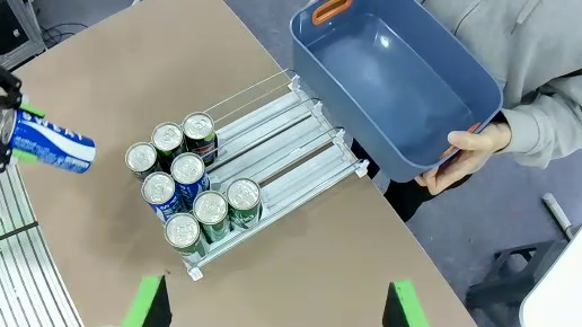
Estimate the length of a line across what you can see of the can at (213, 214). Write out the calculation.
Actual size ≈ 4.7 cm
Edges: (198, 222), (227, 208)
Size in pixels = √((227 - 198)² + (222 - 208)²) = 32 px
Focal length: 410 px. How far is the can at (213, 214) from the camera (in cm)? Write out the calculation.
Depth = focal length · actual size / size in pixels = 410 · 4.7 / 32 = 60.2 cm
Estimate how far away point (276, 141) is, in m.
0.78
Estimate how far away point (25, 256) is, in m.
0.80
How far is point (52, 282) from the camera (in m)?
0.79
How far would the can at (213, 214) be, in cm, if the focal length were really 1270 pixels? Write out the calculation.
Depth = focal length · actual size / size in pixels = 1270 · 4.7 / 32 = 186.5 cm
